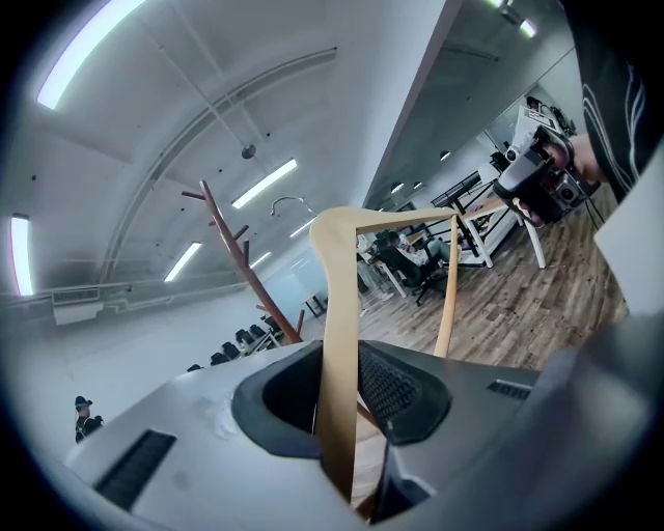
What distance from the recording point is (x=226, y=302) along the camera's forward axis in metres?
4.787

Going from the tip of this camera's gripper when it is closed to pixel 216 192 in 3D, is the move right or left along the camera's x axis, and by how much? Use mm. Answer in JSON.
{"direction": "left", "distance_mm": 2256}

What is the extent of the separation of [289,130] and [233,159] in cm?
110.9

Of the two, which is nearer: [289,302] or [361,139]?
[361,139]

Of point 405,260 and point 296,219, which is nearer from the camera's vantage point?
point 405,260

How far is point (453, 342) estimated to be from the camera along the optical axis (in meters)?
1.058

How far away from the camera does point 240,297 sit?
562.3 cm

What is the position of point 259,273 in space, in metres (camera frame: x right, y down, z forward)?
(-2.820, 0.341, 5.555)

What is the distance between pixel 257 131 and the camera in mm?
1842

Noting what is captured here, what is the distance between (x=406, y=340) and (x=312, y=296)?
437.4 centimetres

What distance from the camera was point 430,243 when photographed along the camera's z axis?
187.5 cm

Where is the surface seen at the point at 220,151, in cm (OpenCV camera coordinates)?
(-177.1, -174.2, 179.4)

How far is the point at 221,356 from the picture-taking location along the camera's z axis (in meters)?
3.203

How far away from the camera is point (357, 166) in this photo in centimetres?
313.0

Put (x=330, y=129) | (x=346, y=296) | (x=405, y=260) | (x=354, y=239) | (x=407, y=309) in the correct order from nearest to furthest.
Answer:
(x=346, y=296), (x=354, y=239), (x=405, y=260), (x=407, y=309), (x=330, y=129)

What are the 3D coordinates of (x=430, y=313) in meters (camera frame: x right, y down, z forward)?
(1.121, 0.587, 1.646)

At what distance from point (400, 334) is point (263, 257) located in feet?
17.104

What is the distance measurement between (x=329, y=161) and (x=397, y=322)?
4.067m

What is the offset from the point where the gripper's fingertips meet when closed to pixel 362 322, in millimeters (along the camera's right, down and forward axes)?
(502, 1020, 2673)

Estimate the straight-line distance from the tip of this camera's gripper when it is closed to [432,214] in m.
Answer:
0.207

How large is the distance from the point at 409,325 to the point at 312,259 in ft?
14.619

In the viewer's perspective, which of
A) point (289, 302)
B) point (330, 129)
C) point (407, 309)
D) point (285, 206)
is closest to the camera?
point (407, 309)

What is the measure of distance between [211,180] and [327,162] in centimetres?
282.7

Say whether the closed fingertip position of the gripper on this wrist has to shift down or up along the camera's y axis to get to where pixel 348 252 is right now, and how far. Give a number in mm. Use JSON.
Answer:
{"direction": "up", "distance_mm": 63}

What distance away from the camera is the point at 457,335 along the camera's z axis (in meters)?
1.099

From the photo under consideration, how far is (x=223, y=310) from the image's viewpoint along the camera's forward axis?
4442 millimetres

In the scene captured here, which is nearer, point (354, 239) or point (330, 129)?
point (354, 239)
